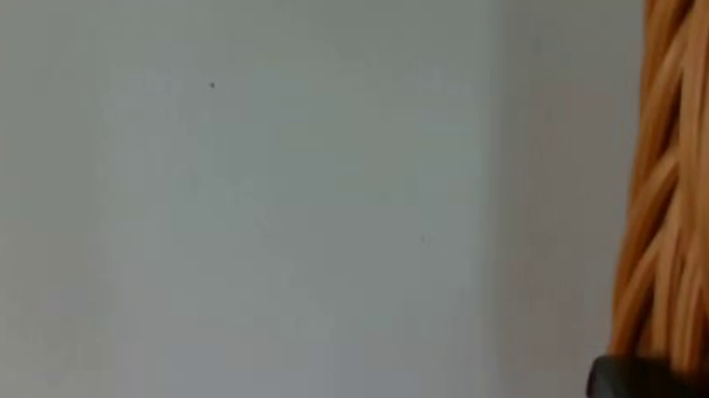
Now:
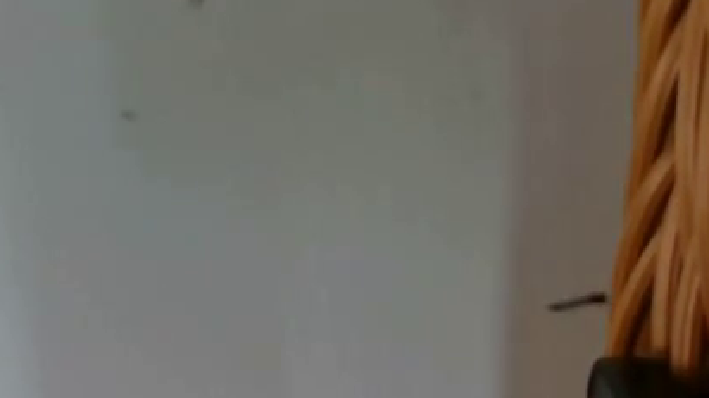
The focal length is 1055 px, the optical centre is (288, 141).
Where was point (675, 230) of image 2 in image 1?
moved
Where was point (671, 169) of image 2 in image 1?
moved
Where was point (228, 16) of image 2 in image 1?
out of view
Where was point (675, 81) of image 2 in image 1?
moved
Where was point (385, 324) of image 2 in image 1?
out of view
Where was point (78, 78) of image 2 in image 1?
out of view
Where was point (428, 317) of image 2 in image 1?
out of view
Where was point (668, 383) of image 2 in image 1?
on the gripper
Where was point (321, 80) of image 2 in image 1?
out of view
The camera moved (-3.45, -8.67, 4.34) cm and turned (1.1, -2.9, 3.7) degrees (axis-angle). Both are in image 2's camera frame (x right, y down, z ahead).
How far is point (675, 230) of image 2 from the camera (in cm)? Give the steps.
In image 1: it moved, so can't triangulate
Estimated depth ≈ 12.5 cm
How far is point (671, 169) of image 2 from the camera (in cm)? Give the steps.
In image 1: it moved, so can't triangulate
Estimated depth ≈ 12.6 cm
